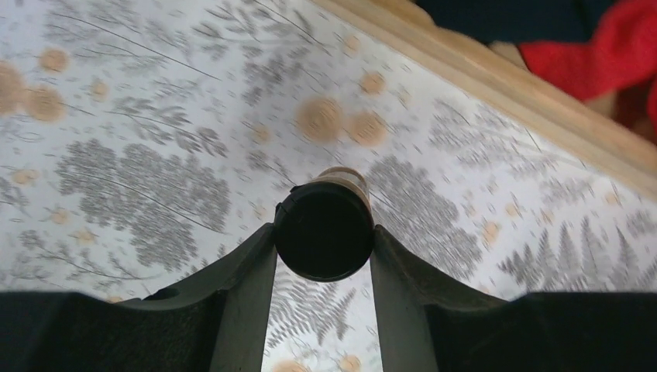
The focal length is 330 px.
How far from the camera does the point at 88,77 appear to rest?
0.930ft

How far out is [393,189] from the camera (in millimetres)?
290

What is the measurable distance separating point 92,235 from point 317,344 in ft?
0.731

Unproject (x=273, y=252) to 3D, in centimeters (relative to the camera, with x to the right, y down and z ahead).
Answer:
(-2.3, 2.5, 13.4)

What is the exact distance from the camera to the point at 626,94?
26.3cm

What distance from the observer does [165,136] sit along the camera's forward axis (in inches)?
11.30

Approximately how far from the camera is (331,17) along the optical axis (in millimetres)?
279

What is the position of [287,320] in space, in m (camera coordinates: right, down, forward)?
(-0.038, 0.118, 0.298)

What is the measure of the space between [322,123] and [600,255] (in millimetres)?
272

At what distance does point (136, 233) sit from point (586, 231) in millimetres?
398

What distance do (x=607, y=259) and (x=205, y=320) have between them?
0.358 metres

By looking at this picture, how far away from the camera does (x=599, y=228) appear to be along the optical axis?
291 millimetres

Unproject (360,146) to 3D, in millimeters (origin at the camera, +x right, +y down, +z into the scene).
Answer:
(27, -37, 287)

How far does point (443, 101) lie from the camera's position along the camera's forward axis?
28.4cm

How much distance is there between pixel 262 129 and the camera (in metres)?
0.286

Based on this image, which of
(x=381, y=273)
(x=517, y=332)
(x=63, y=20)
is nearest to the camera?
(x=517, y=332)

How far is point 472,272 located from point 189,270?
9.89 inches

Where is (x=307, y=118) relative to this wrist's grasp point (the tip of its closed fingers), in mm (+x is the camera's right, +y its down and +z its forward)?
(-17, -79, 136)

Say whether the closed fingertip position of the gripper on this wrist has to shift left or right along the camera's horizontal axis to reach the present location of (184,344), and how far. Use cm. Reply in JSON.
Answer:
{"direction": "left", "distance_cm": 2.1}

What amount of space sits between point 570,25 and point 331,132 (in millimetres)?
180

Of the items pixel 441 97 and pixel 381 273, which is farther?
pixel 441 97

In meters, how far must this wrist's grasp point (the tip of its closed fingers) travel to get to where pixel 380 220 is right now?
0.150

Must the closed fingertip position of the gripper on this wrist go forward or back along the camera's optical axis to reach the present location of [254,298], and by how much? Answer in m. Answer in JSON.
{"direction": "back", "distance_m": 0.048}

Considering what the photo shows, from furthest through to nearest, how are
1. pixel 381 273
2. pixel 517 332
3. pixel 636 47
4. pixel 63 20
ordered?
pixel 63 20
pixel 636 47
pixel 381 273
pixel 517 332

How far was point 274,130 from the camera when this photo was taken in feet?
0.940

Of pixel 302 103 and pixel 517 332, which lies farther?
pixel 302 103

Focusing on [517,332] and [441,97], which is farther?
[441,97]
